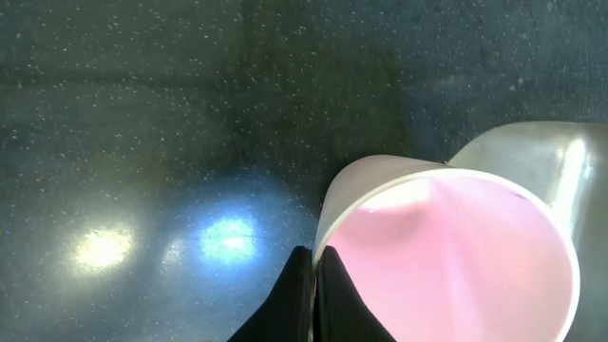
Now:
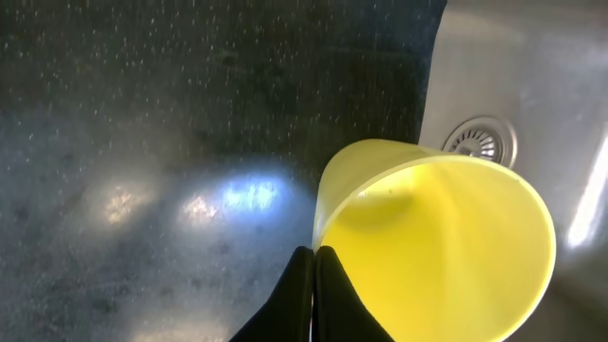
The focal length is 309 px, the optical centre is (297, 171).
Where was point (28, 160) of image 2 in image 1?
out of view
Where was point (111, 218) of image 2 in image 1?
out of view
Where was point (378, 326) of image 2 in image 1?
on the gripper
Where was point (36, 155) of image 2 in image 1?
out of view
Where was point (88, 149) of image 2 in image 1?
out of view
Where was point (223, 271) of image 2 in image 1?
out of view
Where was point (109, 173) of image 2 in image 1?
out of view
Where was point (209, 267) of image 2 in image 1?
out of view
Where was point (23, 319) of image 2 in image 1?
out of view
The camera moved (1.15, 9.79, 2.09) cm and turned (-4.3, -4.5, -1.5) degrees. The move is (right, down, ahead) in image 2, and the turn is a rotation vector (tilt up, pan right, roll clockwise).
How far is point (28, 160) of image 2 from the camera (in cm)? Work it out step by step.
In image 1: out of view, so can't triangulate
Estimated depth ≈ 14.2 cm
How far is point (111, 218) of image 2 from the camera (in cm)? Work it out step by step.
In image 1: out of view, so can't triangulate
Estimated depth ≈ 15.6 cm
